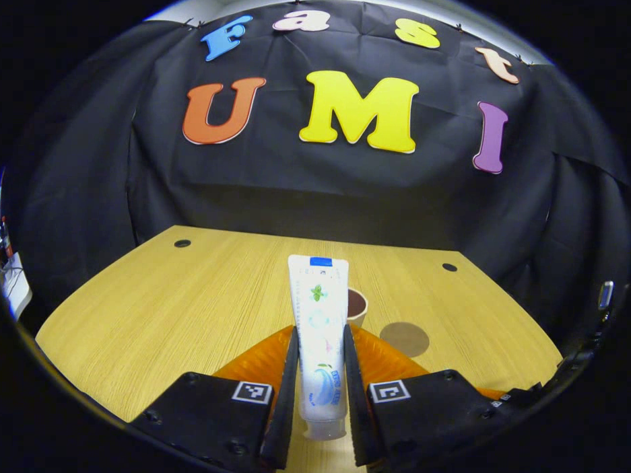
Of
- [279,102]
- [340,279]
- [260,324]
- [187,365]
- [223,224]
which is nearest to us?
[340,279]

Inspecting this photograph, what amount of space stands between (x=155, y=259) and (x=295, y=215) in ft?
1.452

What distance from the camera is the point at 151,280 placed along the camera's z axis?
37.3 centimetres

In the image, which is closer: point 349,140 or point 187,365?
point 187,365

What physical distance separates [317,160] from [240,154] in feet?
0.779

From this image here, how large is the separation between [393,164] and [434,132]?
7.73 inches

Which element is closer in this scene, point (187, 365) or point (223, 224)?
point (187, 365)

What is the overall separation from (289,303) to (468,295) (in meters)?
0.446

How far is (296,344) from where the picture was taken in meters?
0.116

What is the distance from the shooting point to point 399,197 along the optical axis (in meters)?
0.625

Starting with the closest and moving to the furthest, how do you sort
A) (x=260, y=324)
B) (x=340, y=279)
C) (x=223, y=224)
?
1. (x=340, y=279)
2. (x=260, y=324)
3. (x=223, y=224)

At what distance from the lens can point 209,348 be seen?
25.5cm

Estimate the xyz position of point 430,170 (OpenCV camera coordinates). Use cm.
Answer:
(35.6, -23.6, 57.4)

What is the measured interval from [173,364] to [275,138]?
2.156ft

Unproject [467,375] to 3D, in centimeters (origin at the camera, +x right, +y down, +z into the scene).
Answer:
(24.7, 25.9, 21.1)

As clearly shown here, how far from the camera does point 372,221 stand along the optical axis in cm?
66.5

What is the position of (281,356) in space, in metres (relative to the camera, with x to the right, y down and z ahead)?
(-0.019, 0.073, 0.098)

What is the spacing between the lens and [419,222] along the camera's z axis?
65.3cm

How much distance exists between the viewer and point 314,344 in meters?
0.123

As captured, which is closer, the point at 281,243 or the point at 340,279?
the point at 340,279

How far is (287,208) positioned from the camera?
658 millimetres

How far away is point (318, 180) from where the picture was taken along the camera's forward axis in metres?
0.619

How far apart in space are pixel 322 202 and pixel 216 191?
13.75 inches
